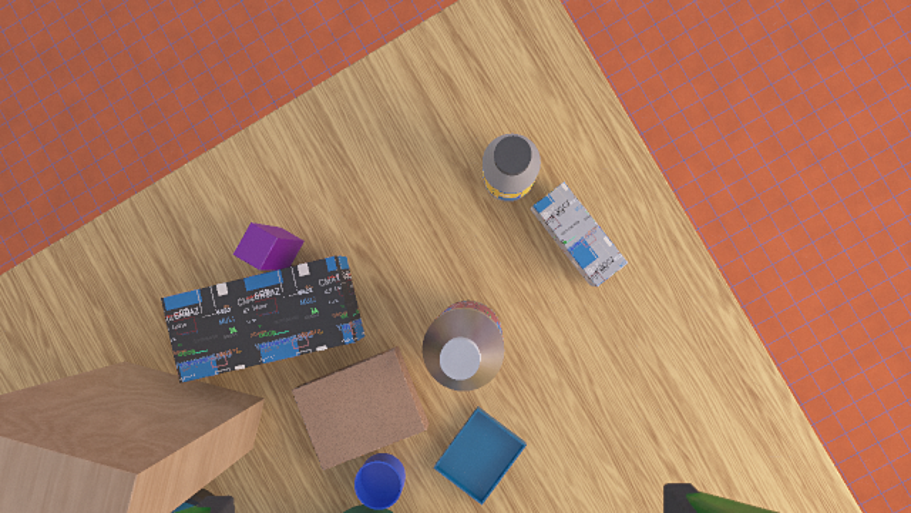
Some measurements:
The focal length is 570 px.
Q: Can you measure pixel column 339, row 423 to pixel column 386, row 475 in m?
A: Roughly 0.073 meters
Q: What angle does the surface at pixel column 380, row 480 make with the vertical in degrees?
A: Roughly 90°
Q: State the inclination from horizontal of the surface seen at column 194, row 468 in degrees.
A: Roughly 90°
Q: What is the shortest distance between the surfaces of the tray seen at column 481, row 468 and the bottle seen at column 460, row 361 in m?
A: Roughly 0.039 meters
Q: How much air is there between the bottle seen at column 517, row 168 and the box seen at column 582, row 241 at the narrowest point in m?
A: Roughly 0.014 meters
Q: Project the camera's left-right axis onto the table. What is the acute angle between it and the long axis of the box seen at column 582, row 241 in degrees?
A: Roughly 52°
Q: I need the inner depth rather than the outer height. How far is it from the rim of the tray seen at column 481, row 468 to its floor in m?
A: Roughly 0.009 meters
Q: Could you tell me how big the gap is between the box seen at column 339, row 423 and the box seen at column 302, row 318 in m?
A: Roughly 0.021 meters
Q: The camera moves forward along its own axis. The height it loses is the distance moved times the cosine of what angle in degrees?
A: Roughly 4°
